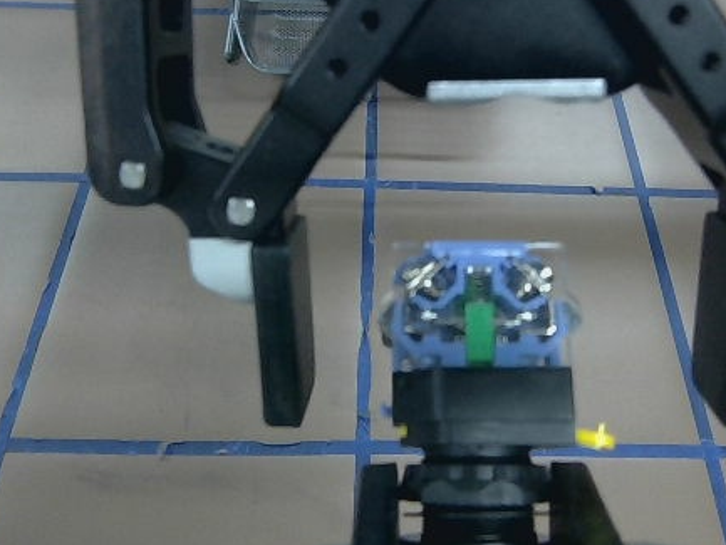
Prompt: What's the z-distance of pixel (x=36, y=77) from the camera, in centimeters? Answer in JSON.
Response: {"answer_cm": 73.9}

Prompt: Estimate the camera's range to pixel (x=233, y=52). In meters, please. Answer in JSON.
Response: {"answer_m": 0.756}

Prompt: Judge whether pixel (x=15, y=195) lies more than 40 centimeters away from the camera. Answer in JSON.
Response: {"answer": true}

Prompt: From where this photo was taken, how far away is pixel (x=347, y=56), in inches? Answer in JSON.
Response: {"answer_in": 4.9}

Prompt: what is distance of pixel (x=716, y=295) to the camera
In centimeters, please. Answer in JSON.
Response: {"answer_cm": 14.9}

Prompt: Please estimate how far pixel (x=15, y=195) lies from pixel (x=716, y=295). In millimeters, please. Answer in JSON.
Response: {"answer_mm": 623}

